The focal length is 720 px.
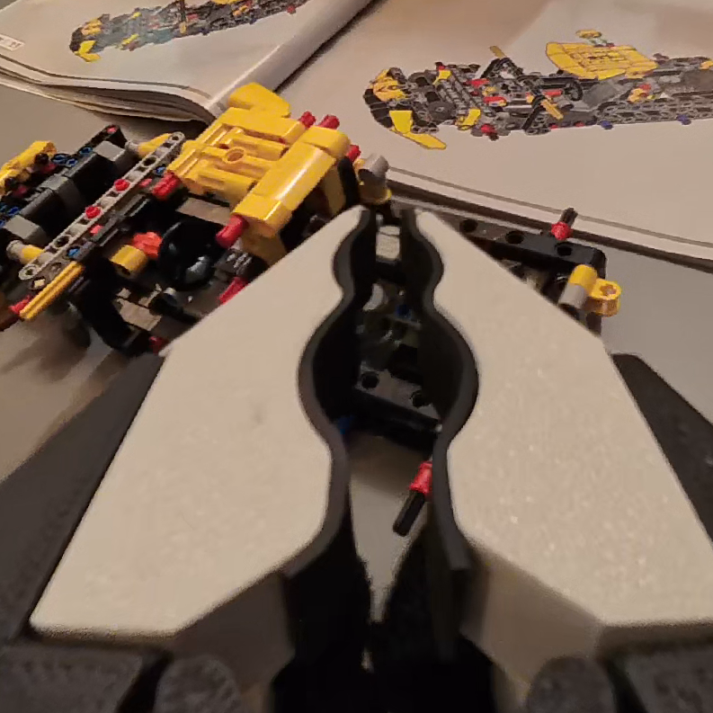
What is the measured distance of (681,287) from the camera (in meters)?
0.229

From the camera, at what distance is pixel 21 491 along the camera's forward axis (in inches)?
3.17

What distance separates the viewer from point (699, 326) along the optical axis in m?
0.218

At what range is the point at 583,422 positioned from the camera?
8.5 centimetres

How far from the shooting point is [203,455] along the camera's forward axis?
84mm

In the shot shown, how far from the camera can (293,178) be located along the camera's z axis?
0.654 feet

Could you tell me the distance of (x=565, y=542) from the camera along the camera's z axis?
72 mm
